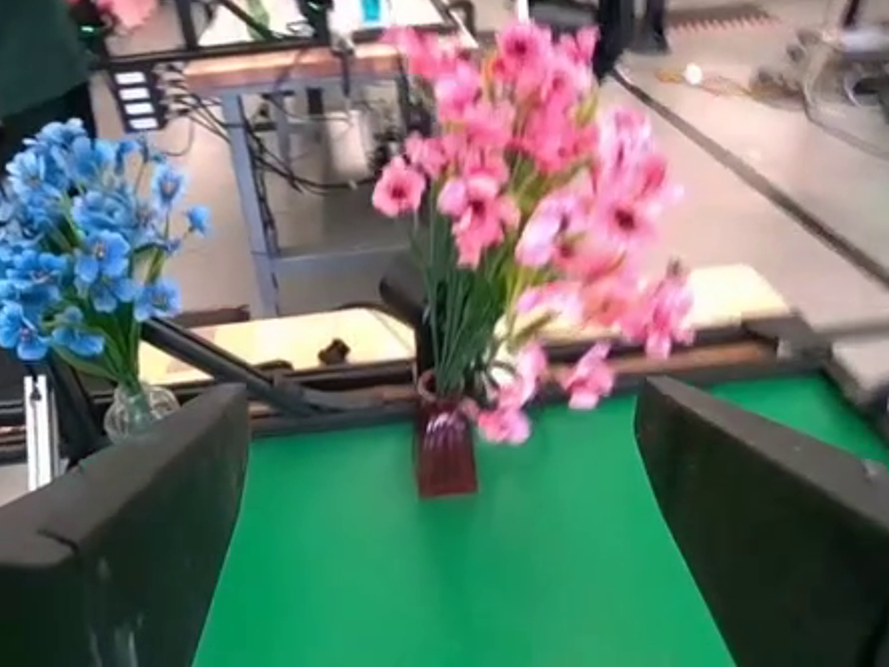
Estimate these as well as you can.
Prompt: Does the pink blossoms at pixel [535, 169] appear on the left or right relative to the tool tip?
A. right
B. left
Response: A

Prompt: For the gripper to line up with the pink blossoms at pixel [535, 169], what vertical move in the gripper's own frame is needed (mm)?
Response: Up: 3 mm

